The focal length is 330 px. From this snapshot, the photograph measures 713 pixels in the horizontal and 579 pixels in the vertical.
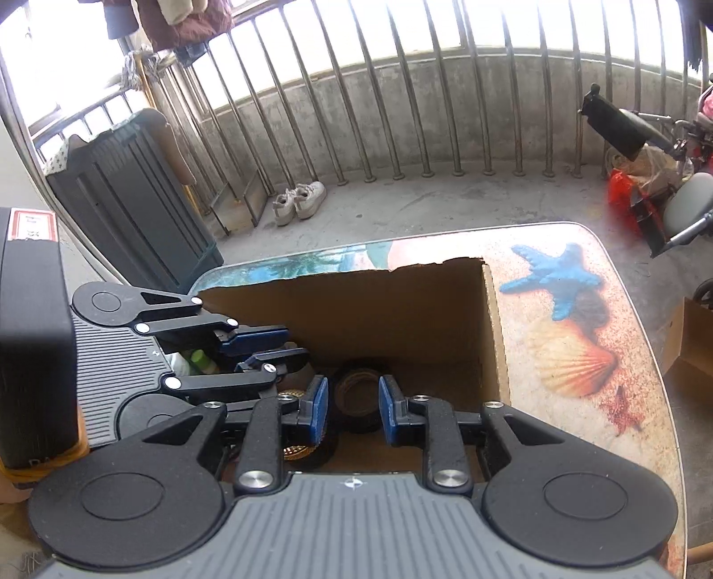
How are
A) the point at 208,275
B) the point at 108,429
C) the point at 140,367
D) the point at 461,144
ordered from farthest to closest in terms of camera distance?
1. the point at 461,144
2. the point at 208,275
3. the point at 140,367
4. the point at 108,429

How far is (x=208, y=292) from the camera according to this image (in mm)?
262

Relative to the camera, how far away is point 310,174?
1.614 meters

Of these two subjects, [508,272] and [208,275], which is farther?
[208,275]

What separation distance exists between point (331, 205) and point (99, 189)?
38.47 inches

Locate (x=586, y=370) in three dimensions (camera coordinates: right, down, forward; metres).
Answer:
(0.198, 0.055, 0.226)

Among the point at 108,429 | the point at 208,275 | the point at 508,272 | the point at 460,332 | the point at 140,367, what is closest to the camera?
the point at 108,429

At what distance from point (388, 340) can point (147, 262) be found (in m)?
1.051

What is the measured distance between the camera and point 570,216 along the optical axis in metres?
0.991

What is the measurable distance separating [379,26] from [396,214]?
2.706 feet

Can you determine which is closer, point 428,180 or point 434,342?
point 434,342

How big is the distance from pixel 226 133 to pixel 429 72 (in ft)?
3.539

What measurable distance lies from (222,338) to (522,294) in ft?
0.893

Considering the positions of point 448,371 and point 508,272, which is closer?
point 448,371

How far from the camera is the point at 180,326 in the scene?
0.162m

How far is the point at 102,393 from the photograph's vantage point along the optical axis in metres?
0.110

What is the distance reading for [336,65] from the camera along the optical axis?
1.155 meters

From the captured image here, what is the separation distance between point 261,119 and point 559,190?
1411 millimetres

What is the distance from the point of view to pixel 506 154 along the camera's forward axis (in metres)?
1.258

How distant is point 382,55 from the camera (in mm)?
1087

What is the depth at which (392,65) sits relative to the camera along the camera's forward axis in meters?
1.109

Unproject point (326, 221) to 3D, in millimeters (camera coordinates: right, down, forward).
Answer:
(-110, -358, 1367)

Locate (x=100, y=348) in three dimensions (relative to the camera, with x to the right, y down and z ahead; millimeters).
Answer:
(-121, 20, 125)
